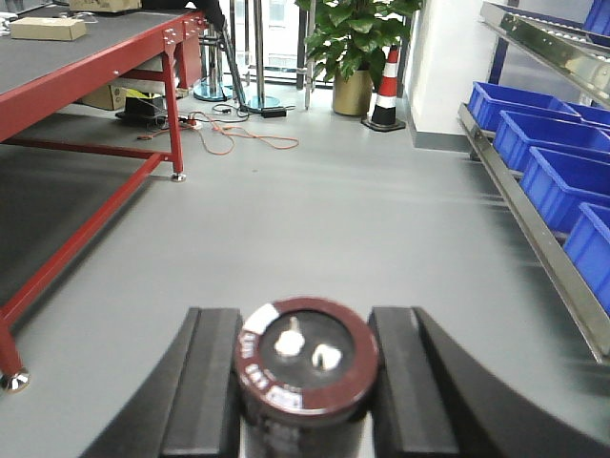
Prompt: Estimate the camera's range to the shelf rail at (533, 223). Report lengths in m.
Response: 1.63

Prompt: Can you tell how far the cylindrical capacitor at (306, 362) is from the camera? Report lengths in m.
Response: 0.09

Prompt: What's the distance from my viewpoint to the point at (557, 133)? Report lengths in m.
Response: 2.08

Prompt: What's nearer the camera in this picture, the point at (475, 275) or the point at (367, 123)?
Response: point at (475, 275)

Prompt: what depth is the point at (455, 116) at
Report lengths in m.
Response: 2.75

